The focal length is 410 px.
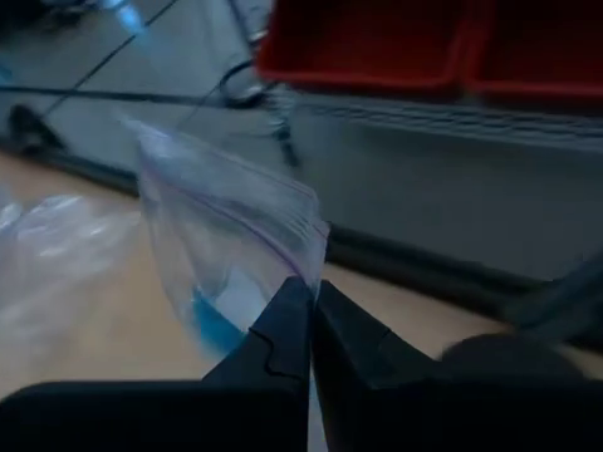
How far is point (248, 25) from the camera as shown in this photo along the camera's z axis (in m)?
2.245

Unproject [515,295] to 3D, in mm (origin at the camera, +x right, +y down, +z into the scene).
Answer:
(104, 34, 209)

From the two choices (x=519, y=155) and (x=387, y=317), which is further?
(x=519, y=155)

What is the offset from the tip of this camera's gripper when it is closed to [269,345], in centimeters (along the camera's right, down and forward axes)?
(-0.6, 0.1, -4.2)

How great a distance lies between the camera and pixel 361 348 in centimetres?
6.8

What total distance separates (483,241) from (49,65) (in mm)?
3308

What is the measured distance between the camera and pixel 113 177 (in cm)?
38.6

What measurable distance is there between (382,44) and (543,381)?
1151mm

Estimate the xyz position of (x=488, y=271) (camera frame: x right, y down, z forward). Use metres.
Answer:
(0.097, 0.024, 0.223)

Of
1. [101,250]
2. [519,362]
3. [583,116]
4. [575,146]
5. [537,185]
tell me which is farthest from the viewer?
[537,185]

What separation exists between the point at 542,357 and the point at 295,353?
148mm

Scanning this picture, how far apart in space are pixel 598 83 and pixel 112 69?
2.561 meters

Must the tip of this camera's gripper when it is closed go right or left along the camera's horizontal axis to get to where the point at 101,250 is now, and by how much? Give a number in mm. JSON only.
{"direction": "left", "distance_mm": 175}

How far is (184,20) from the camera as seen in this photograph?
2672mm

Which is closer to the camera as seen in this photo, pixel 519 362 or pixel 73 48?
pixel 519 362

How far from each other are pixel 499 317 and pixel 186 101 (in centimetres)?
199.9

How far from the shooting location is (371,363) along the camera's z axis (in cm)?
6.3

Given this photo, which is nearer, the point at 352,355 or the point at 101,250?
the point at 352,355

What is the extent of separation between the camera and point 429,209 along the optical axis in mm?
1217

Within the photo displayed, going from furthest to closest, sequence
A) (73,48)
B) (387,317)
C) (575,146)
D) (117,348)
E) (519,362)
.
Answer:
(73,48) → (575,146) → (117,348) → (387,317) → (519,362)

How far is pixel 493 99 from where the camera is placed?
0.920 metres

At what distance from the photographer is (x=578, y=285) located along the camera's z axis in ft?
0.608

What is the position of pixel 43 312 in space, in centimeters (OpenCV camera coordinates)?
(-20.9, 7.0, 31.1)

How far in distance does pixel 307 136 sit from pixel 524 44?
2.667ft

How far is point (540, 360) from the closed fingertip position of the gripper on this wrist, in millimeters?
119

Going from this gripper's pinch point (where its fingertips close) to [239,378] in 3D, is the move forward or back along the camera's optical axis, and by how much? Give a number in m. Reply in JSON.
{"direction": "back", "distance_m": 0.052}

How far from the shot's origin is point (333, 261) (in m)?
0.268
